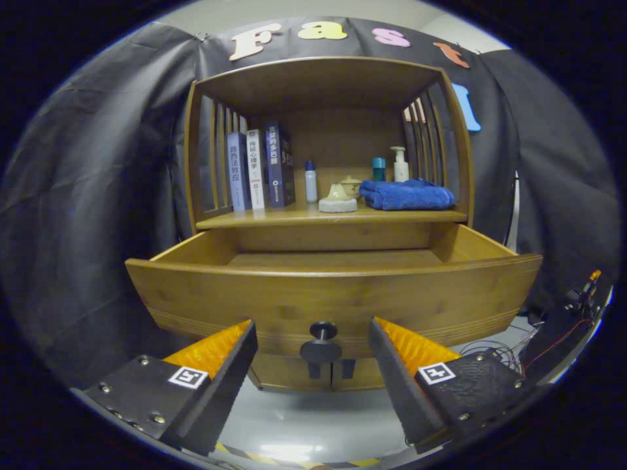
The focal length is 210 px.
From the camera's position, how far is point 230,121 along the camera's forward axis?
0.489 m

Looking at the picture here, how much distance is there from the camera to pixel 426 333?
18.0 centimetres

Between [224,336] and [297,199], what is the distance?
0.618 metres

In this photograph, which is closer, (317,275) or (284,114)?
(317,275)

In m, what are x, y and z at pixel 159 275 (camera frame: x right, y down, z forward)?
(-0.180, 0.051, 0.198)

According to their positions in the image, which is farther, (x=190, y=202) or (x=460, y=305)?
(x=190, y=202)

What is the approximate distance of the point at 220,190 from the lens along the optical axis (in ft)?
1.618

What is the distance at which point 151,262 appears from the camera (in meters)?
0.203

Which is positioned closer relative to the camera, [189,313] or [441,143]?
[189,313]

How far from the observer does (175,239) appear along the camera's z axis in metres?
0.705

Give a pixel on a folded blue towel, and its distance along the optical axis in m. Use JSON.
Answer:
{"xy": [406, 194], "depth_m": 0.376}

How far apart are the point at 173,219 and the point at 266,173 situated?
451 mm

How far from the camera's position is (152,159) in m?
0.568

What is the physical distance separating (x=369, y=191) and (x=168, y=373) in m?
0.476

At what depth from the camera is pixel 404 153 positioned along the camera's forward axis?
23.63 inches

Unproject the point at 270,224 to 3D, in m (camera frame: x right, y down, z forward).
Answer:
(-0.076, -0.022, 0.369)

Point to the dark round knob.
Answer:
[322, 343]

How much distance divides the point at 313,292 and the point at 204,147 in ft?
2.615

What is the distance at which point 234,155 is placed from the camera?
1.638ft
